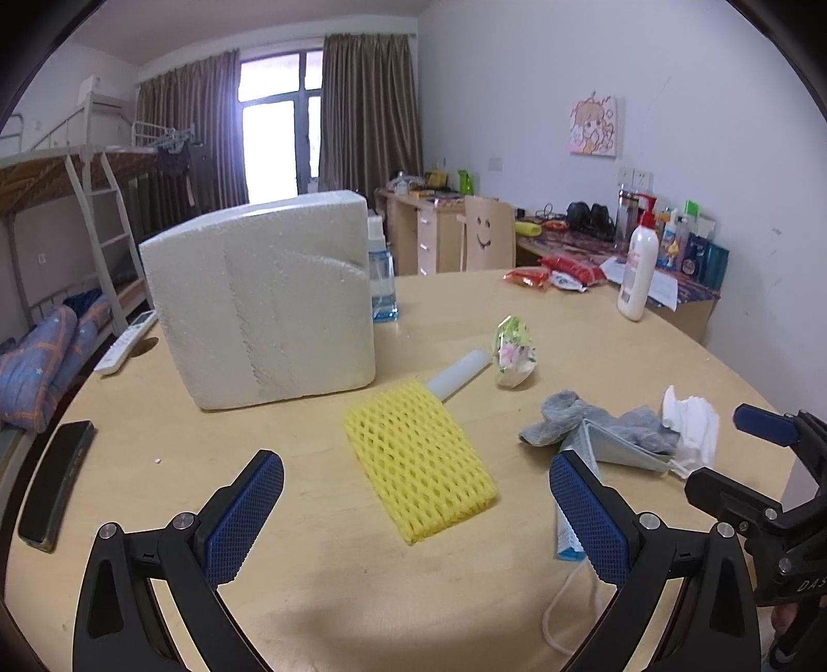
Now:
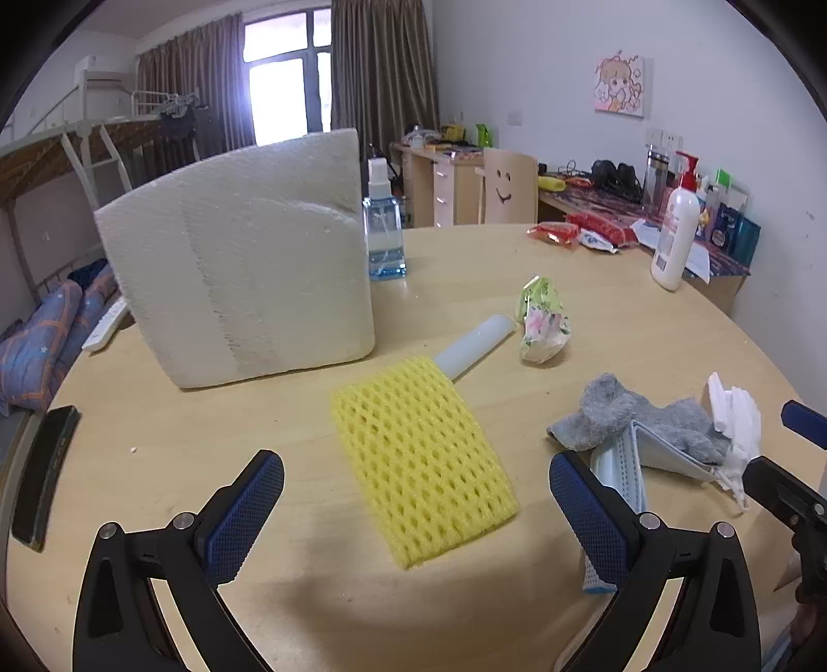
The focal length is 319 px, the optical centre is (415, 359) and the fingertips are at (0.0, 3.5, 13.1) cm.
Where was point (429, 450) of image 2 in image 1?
[425, 449]
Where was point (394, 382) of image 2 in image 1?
[394, 401]
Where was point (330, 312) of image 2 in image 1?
[341, 347]
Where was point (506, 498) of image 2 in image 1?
[487, 482]
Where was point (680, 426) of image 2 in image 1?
[632, 426]
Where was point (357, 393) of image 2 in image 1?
[365, 410]
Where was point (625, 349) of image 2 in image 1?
[589, 372]
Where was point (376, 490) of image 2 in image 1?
[384, 482]
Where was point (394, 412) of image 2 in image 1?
[396, 423]
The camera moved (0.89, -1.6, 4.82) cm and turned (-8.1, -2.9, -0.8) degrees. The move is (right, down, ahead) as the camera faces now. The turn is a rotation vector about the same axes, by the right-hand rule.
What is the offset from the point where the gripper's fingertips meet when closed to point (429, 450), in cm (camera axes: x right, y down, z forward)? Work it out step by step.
In image 1: (425, 449)
Lens distortion: small
Without the rotation = (425, 449) rotated by (8.1, 2.9, 0.8) degrees = (440, 402)
Parallax in y = 402 - 450 = -48 px
Pixels from centre = 402 - 359 = 43 px
Depth = (focal length · move down - pixels from centre · move ahead) / parallax = (319 · (-1.6) - 43 · 4.82) / (-48) = (-510.4 - 207.26) / (-48) = -717.66 / (-48) = 15.0 cm
Right of the camera ≈ 0.7 cm
Down from the camera ≈ 4.4 cm
Offset = (right, down, depth) - fingertips = (0.7, 4.4, 15.0) - (0.0, 3.5, 13.1) = (0.7, 0.9, 1.9) cm
Between the fingers? no
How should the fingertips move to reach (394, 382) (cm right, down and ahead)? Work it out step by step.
In image 1: (394, 401)
Lens distortion: small
Without the rotation = (394, 401) rotated by (8.1, 2.9, 0.8) degrees = (410, 355)
Parallax in y = 355 - 382 = -27 px
Pixels from centre = 355 - 359 = -4 px
Depth = (focal length · move down - pixels from centre · move ahead) / parallax = (319 · (-1.6) - (-4) · 4.82) / (-27) = (-510.4 - (-19.28)) / (-27) = -491.12 / (-27) = 18.2 cm
Right of the camera = (x - centre x) · depth / focal length = (394 - 415) · 18.2 / 319 = -1.2 cm
Down from the camera = (y - centre y) · depth / focal length = (382 - 359) · 18.2 / 319 = 1.3 cm
Offset = (right, down, depth) - fingertips = (-1.2, 1.3, 18.2) - (0.0, 3.5, 13.1) = (-1.2, -2.2, 5.1) cm
Between the fingers? no
